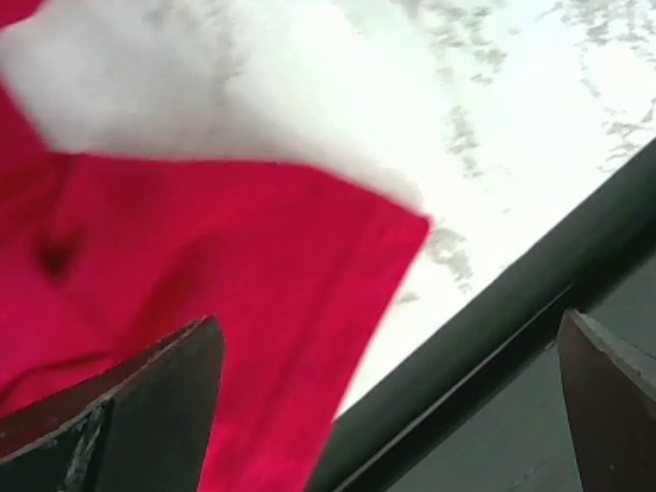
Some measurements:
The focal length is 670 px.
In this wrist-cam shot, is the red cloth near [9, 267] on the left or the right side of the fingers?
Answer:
left
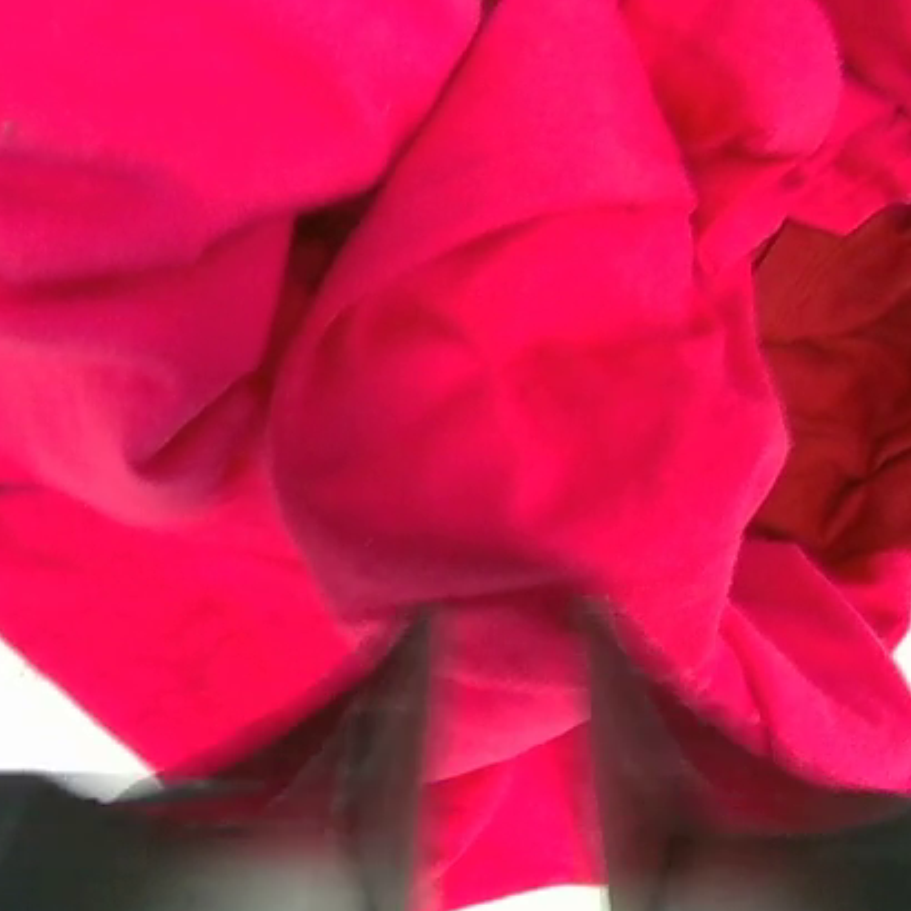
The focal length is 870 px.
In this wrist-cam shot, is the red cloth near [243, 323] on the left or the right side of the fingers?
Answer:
left
